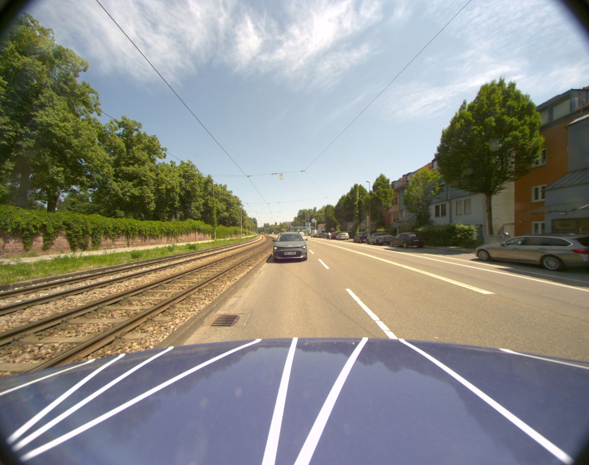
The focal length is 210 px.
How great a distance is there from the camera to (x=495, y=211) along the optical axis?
18937 millimetres

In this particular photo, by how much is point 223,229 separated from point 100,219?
31.2 m

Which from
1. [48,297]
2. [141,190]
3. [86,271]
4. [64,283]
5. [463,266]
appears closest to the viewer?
[48,297]

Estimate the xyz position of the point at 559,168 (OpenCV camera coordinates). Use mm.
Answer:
(18388, -4610, 14426)

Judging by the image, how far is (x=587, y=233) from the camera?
12.8m

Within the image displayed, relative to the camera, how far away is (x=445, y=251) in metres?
16.8

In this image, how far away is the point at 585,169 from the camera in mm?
12341

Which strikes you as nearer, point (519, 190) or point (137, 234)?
point (519, 190)

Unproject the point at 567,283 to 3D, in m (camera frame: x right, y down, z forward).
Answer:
(9.40, 1.69, 7.17)

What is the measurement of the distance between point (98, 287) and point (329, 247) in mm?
17475

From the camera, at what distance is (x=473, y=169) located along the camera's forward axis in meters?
15.2

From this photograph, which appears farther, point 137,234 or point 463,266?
point 137,234

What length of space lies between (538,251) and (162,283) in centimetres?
1516

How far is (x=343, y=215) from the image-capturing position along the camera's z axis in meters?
46.9

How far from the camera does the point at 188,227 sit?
103 feet

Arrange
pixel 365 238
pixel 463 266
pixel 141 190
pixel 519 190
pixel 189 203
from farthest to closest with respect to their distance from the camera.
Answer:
pixel 189 203, pixel 365 238, pixel 141 190, pixel 519 190, pixel 463 266

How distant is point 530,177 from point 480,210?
4.27 meters

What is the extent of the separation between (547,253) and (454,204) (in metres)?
16.9

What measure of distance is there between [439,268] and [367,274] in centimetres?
381

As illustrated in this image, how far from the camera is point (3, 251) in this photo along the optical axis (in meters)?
11.3

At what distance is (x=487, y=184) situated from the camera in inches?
622

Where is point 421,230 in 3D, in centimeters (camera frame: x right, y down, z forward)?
(1343, -46, 2207)

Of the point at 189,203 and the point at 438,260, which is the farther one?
the point at 189,203
